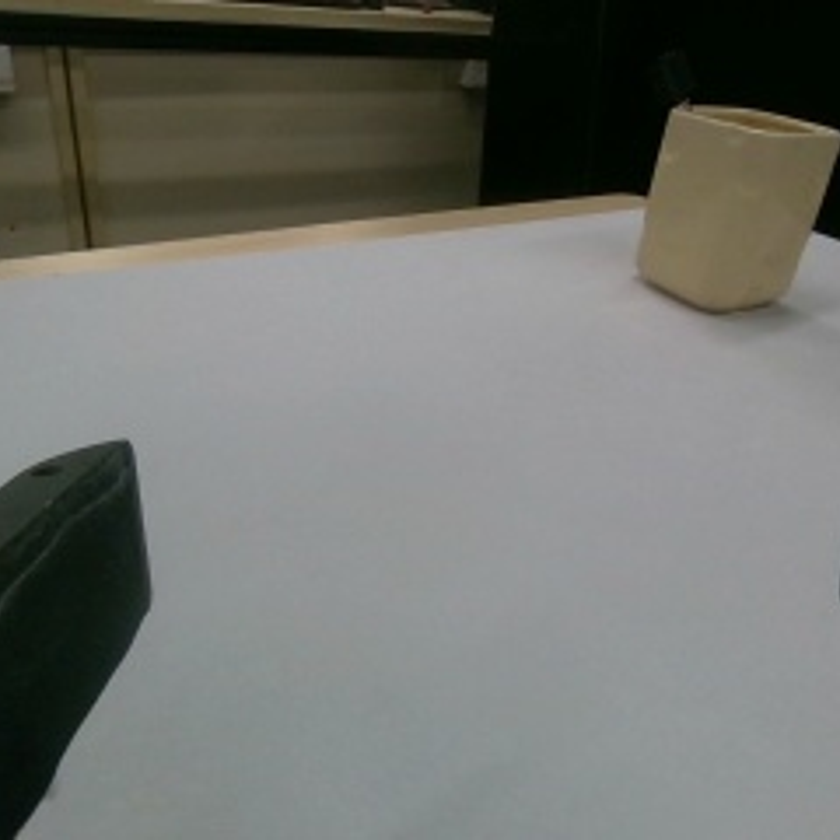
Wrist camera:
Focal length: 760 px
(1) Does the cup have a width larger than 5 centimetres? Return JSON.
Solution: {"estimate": true}
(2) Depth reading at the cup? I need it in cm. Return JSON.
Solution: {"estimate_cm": 42.5}
